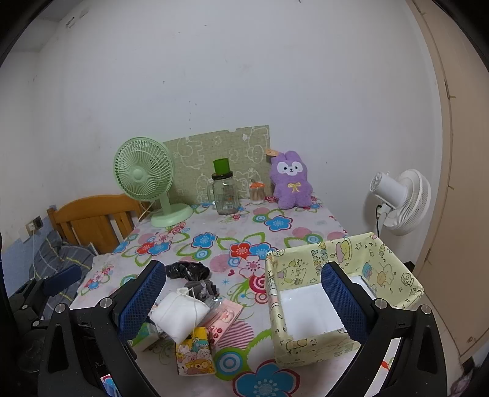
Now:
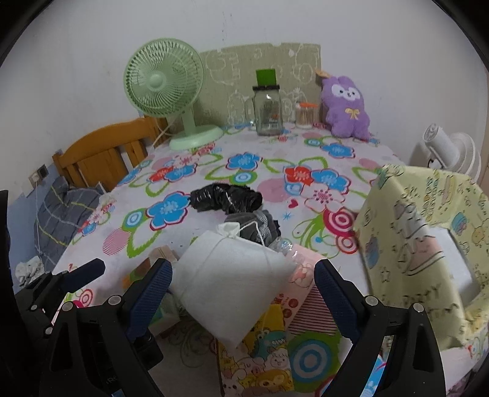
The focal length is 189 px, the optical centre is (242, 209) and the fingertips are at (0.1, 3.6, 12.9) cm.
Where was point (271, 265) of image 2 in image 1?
[196, 308]
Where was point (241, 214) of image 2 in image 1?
[193, 282]
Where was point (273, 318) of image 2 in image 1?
[200, 333]
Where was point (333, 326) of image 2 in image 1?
[244, 345]
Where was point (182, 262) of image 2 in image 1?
[158, 307]
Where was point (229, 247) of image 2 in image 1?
[181, 300]
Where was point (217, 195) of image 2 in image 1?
[181, 269]
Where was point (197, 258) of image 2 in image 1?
[165, 305]
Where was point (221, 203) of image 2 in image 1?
[184, 274]
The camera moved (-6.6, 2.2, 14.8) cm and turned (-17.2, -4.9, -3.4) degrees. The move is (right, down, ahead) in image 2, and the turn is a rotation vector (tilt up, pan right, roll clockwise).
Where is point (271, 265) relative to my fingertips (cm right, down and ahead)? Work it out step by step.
Same point in image 1: (196, 308)
Lens distortion: too large to triangulate
Estimated depth ≈ 11.1 cm
Right of the camera = (x - centre x) * depth / focal length = (271 - 242) * 11.1 / 189 = 1.7 cm
Down from the camera = (y - centre y) * depth / focal length = (265 - 209) * 11.1 / 189 = 3.3 cm
From the fingertips = (right, down, depth) - fingertips = (1.7, 3.3, 11.1) - (0.1, 3.6, 12.9) = (1.6, -0.3, -1.8) cm
Would closing now pinch that exact spot? yes
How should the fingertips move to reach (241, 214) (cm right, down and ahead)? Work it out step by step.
Same point in image 1: (193, 282)
Lens distortion: too large to triangulate
Estimated depth ≈ 20.5 cm
Right of the camera = (x - centre x) * depth / focal length = (241 - 242) * 20.5 / 189 = -0.1 cm
Down from the camera = (y - centre y) * depth / focal length = (214 - 209) * 20.5 / 189 = 0.5 cm
From the fingertips = (right, down, depth) - fingertips = (-0.1, 0.5, 20.5) - (0.1, 3.6, 12.9) = (-0.2, -3.1, 7.6) cm
Would closing now pinch that exact spot? no
